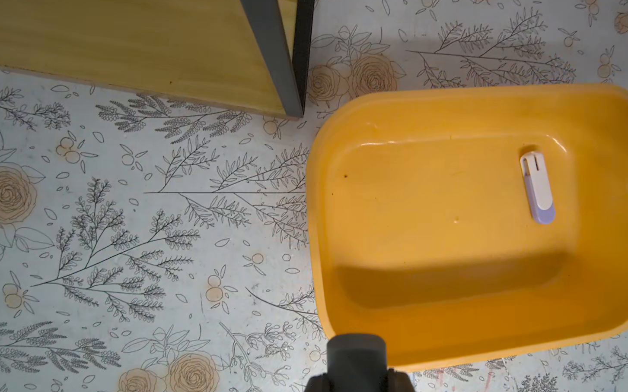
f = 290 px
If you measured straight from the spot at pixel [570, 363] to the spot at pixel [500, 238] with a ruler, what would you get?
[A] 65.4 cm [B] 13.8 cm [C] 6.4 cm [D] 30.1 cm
B
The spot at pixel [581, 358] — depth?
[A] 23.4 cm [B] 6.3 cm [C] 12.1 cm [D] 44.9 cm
A
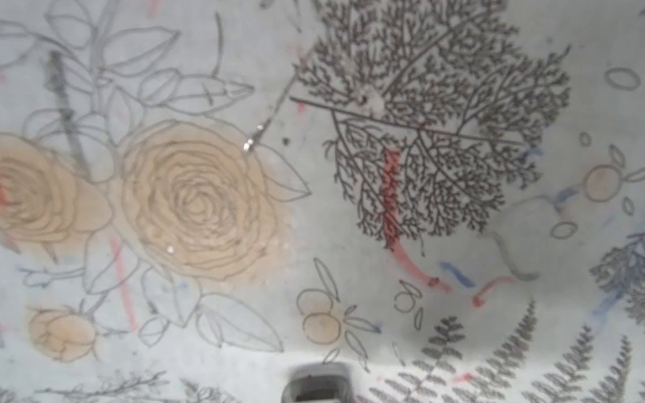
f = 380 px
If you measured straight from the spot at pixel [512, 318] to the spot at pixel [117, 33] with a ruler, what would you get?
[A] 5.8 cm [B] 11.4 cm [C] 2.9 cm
B
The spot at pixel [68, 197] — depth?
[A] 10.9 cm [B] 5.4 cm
A
